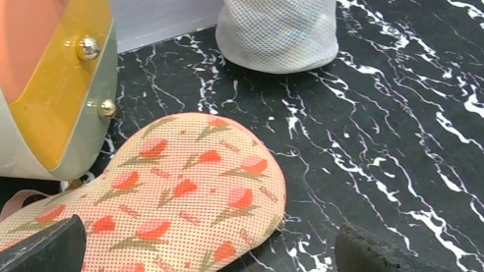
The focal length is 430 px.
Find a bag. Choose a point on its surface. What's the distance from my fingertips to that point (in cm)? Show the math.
Where the fingertips would meet: at (207, 232), depth: about 14.9 cm
Bag: at (276, 20), depth: about 46.5 cm
Ahead = object depth - fingertip depth = 46.5 - 14.9 = 31.6 cm
Right of the fingertips: about 7.2 cm
Down from the fingertips: about -19.3 cm
Total distance = sqrt(ahead^2 + right^2 + down^2) = sqrt(31.6^2 + 7.2^2 + (-19.3)^2) = 37.7 cm
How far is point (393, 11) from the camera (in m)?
0.629
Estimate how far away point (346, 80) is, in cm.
54.8
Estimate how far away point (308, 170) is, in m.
0.468
